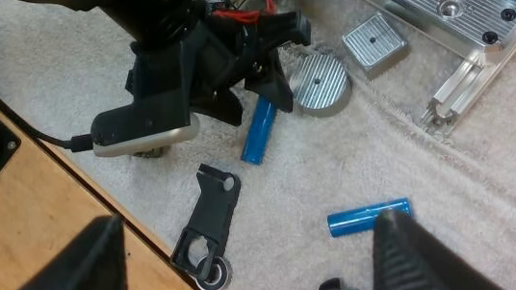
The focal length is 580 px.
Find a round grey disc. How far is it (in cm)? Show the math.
Pixel: (321, 87)
Opposite edges: (312, 56), (328, 115)
Size in the image = √((328 - 312)² + (115 - 56)²) = 61 px
Real size ≈ 5.3 cm
Depth = focal length × real size / size in the image = 580 × 5.3 / 61 = 50.4 cm
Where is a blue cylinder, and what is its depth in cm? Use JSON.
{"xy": [359, 220], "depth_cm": 46.7}
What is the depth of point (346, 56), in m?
0.53
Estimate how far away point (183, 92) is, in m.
0.36
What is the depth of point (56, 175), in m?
0.59
